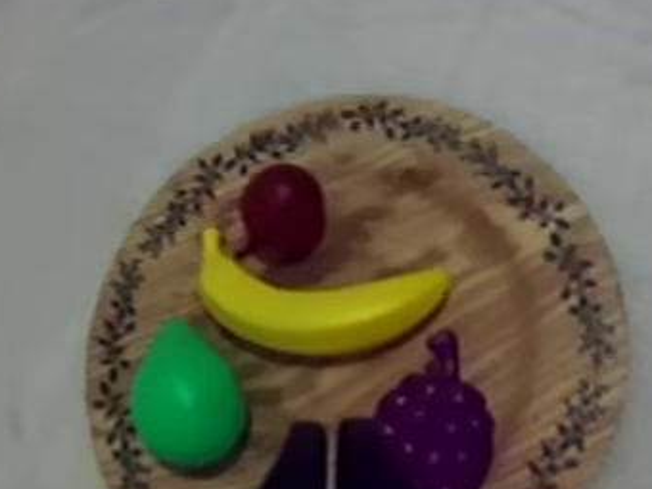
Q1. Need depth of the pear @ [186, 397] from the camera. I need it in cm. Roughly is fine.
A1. approximately 39cm

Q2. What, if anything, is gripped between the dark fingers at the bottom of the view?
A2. Nothing is gripped between the fingers.

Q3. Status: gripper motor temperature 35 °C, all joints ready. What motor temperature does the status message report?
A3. 35 °C

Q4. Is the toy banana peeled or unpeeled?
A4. The toy banana is unpeeled.

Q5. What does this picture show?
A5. A round wooden board with a leafy border holds a yellow toy banana, a green pear-shaped toy, a purple bunch of toy grapes and a dark red round toy fruit, with dark gripper tips at the bottom edge.

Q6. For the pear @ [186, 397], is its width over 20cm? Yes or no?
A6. no

